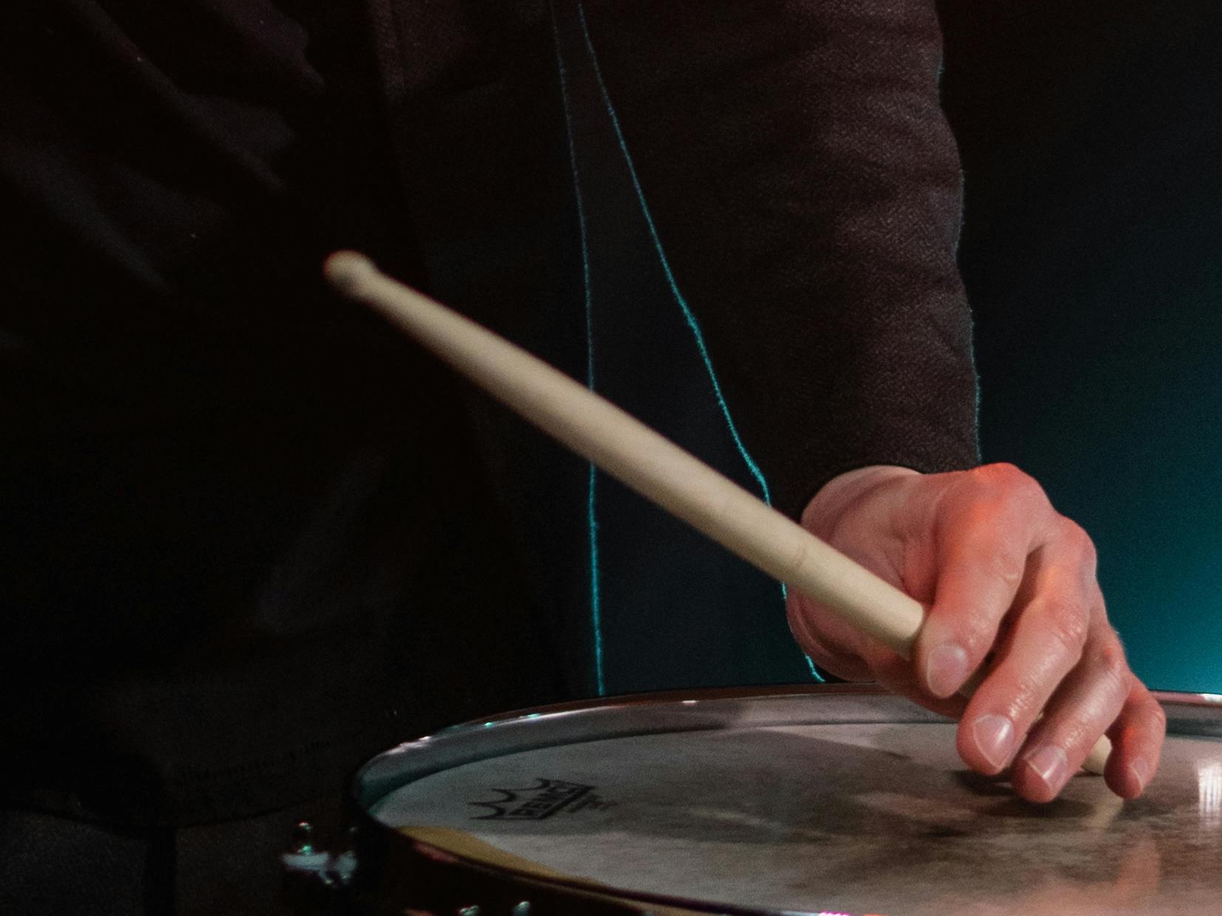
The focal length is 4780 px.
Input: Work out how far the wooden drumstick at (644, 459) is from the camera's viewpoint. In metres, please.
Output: The camera sees the wooden drumstick at (644, 459) at a depth of 1.26 m.
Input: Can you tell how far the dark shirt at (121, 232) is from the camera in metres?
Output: The distance from the camera to the dark shirt at (121, 232) is 1.55 m.
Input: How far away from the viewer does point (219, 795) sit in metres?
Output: Point (219, 795) sits 1.59 m from the camera.
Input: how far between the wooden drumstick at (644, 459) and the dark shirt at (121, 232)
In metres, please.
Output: The straight-line distance between the wooden drumstick at (644, 459) and the dark shirt at (121, 232) is 0.35 m.
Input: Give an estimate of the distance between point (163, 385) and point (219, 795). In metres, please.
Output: Point (163, 385) and point (219, 795) are 0.14 m apart.
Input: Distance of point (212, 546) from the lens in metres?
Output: Point (212, 546) is at a depth of 1.59 m.
